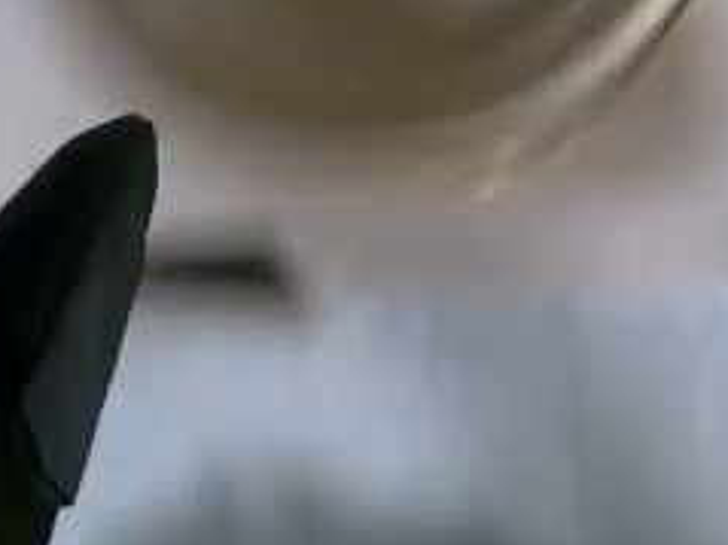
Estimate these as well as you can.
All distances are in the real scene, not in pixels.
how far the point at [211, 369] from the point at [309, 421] 8.4 cm
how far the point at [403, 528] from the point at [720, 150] 49.4 cm
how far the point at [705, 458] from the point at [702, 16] 43.5 cm
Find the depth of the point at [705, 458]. 60.9 cm
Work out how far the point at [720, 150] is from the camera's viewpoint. 22.9 cm
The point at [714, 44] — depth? 23.2 cm
